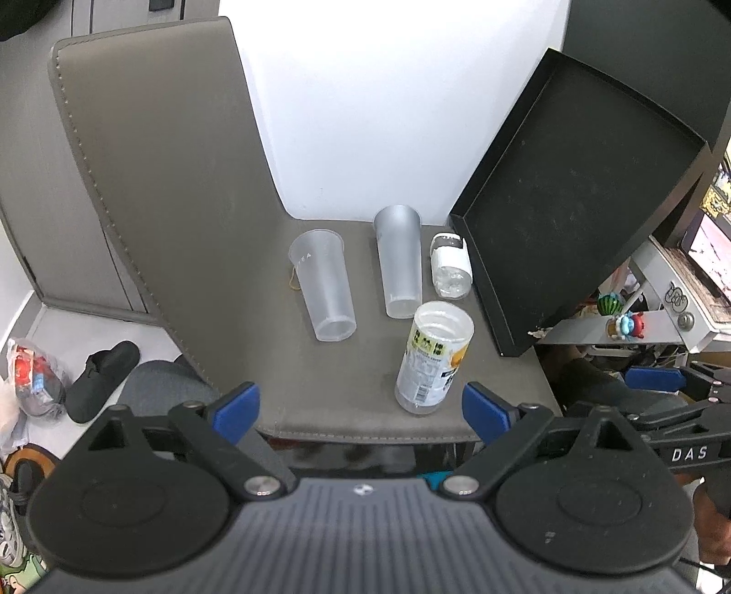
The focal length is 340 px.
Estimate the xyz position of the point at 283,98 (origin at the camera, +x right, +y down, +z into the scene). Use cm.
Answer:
(-13.5, -35.7, 50.1)

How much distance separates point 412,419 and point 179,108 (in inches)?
17.00

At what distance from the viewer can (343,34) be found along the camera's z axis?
1.376ft

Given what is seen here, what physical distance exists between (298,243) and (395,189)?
0.259 metres

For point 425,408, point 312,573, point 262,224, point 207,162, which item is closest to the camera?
point 312,573

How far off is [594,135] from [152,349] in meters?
1.145

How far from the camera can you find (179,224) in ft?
0.874

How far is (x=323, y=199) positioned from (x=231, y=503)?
66.4 cm

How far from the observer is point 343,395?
16.44 inches

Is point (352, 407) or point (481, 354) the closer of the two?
point (352, 407)

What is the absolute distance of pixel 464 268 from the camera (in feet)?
1.759

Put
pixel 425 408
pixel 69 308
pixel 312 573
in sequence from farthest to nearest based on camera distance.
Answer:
pixel 69 308, pixel 425 408, pixel 312 573

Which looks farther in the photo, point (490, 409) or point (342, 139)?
point (342, 139)

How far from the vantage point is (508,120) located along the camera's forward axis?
533 mm

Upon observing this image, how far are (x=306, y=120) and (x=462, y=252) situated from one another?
14.05 inches

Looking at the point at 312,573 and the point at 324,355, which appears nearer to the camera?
the point at 312,573

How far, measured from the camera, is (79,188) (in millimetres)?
574

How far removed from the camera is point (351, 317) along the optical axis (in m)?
0.460

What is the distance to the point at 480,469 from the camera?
0.216 feet

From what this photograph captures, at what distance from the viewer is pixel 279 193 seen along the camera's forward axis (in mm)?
637

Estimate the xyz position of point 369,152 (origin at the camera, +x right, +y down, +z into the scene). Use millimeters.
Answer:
(13, -289, 596)

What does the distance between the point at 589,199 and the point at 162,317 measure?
52.7cm

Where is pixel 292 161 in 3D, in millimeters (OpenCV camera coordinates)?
(-131, -274, 596)
